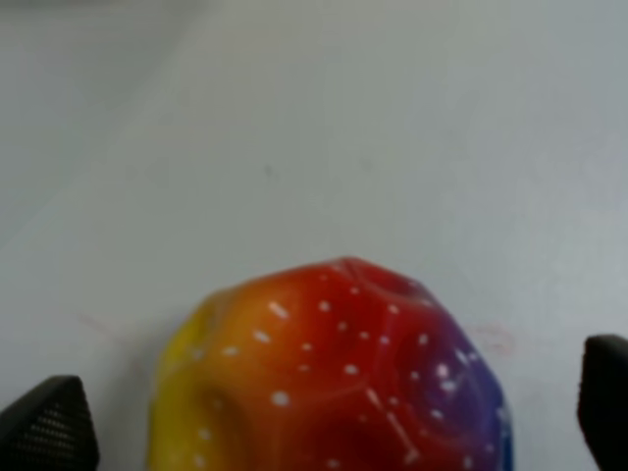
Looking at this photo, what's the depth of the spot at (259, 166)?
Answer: approx. 160 mm
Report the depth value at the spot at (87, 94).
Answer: approx. 165 mm
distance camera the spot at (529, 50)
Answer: approx. 169 mm
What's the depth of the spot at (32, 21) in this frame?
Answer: approx. 171 mm
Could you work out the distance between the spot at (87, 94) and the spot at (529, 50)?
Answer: approx. 123 mm
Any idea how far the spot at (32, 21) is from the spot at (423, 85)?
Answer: approx. 112 mm
